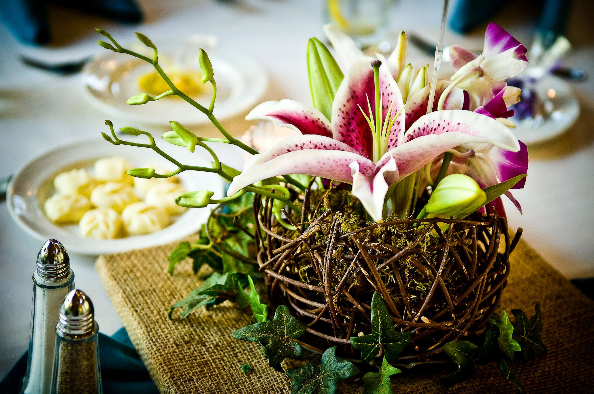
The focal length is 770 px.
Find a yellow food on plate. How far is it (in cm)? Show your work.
Position in the image: (177, 79)
Edge pixels: (138, 82), (201, 82)
Span in the image = 201 - 138 = 63 px
Actual span ~ 8.8 cm
Distance from the camera = focal length * actual span / span in the image = 770 * 8.8 / 63 = 107.6 cm
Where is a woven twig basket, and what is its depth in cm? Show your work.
Position in the image: (384, 271)
Edge pixels: (260, 269), (505, 283)
Span in the image = sqrt((505 - 260)**2 + (283 - 269)**2) = 245 px
Actual span ~ 17.8 cm
Distance from the camera = focal length * actual span / span in the image = 770 * 17.8 / 245 = 55.9 cm
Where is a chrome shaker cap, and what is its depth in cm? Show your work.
Position in the image: (76, 316)
Edge pixels: (75, 336), (78, 289)
Span in the image = sqrt((78 - 75)**2 + (336 - 289)**2) = 47 px
Actual span ~ 3.1 cm
Distance from the camera = focal length * actual span / span in the image = 770 * 3.1 / 47 = 50.8 cm
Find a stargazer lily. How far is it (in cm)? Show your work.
Position in the image: (365, 138)
Edge pixels: (246, 164), (503, 126)
Span in the image = sqrt((503 - 246)**2 + (164 - 126)**2) = 260 px
Actual span ~ 17.5 cm
Distance from the camera = focal length * actual span / span in the image = 770 * 17.5 / 260 = 51.8 cm
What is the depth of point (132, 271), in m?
0.691
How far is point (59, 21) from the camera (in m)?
1.230
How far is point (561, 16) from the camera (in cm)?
126.6
